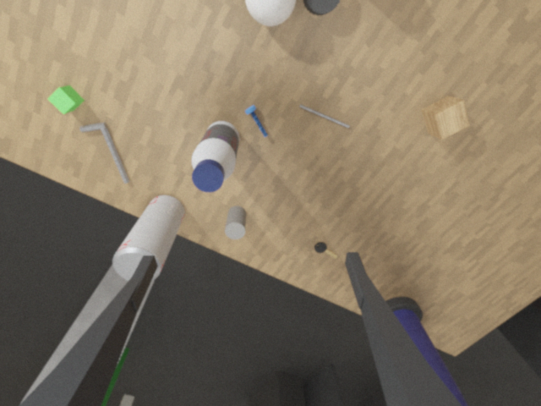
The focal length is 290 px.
For this image, is the camera closer to the spot at (232, 379) or not, when compared with the spot at (182, 156)?
a. Yes b. No
b. No
The spot at (200, 174) or the cube located at (66, 99): which one is nearer the camera?
a. the spot at (200, 174) b. the cube located at (66, 99)
a. the spot at (200, 174)
Please tell me the depth of the bolt located at (256, 119) as seen from the camera.
a. 374 millimetres b. 688 millimetres
a. 374 millimetres
How far is the cylinder located at (236, 222) from me, looking through this camera?
a. 403 millimetres b. 853 millimetres
a. 403 millimetres
Could you figure out which of the bottle located at (215, 156) and the hex key located at (110, 145) is farther away?
a. the bottle b. the hex key
b. the hex key
